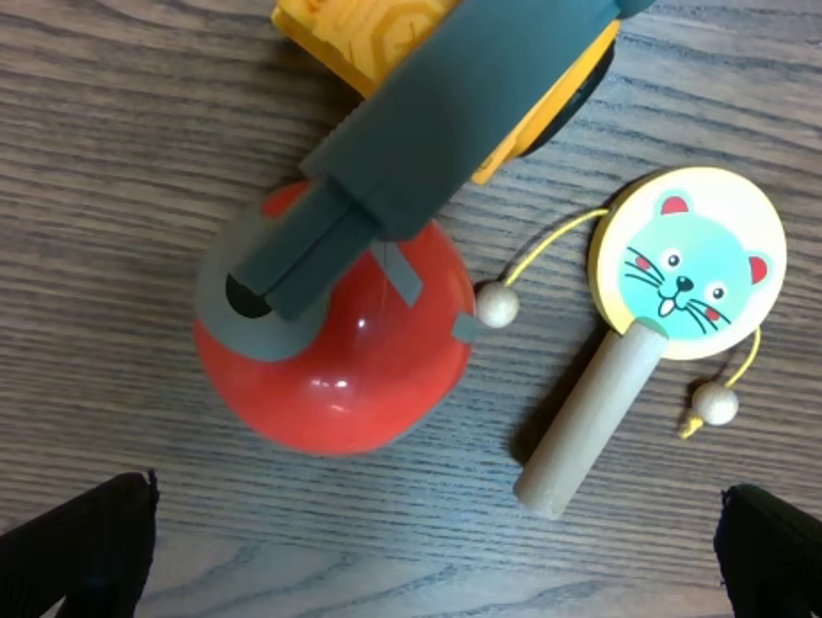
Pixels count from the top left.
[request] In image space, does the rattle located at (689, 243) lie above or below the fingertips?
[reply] The rattle located at (689, 243) appears above the fingertips in the photo.
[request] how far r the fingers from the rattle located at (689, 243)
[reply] 3.7 in from the fingertips.
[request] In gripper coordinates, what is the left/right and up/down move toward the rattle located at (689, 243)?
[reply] Move the gripper 2.5 in to the right and 0.8 in up.
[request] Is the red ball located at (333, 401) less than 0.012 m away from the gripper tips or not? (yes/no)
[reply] no
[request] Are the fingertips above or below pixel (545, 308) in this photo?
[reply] The fingertips appear below pixel (545, 308) in the photo.
